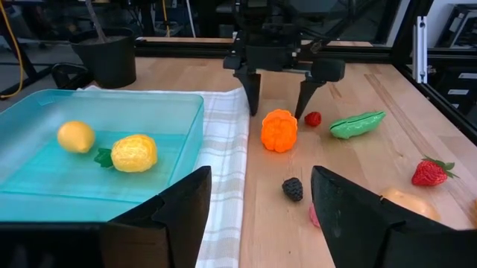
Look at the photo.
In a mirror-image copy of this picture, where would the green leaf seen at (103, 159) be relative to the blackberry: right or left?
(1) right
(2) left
(1) right
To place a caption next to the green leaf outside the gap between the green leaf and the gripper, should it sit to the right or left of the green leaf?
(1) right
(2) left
(2) left
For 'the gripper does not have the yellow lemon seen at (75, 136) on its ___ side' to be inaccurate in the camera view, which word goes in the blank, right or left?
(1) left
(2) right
(1) left
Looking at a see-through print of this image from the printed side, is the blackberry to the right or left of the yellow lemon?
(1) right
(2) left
(1) right
